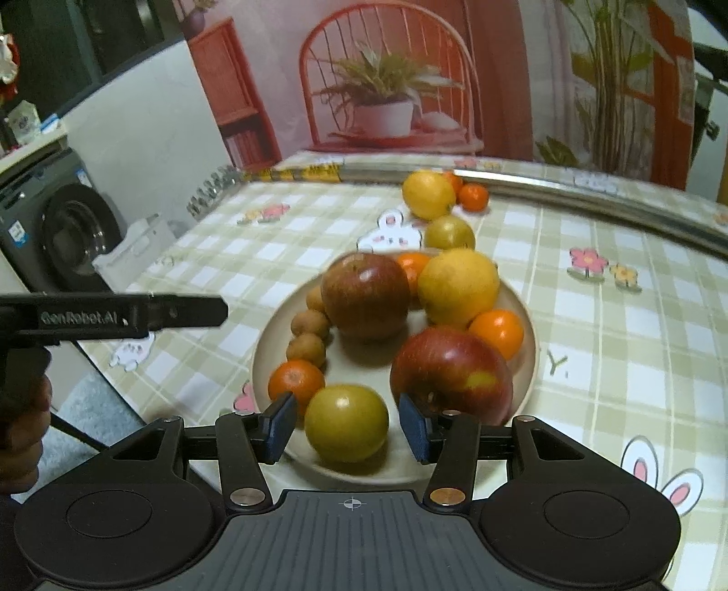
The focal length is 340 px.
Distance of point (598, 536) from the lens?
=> 36 mm from the camera.
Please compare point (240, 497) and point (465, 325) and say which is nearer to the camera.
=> The nearer one is point (240, 497).
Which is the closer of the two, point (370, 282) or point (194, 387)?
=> Point (370, 282), I think.
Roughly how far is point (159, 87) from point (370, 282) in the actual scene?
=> The distance is about 1434 mm.
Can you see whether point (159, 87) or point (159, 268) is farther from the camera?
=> Looks like point (159, 87).
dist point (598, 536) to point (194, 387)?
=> Approximately 296 mm.
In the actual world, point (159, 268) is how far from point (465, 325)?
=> Estimated: 441 mm.
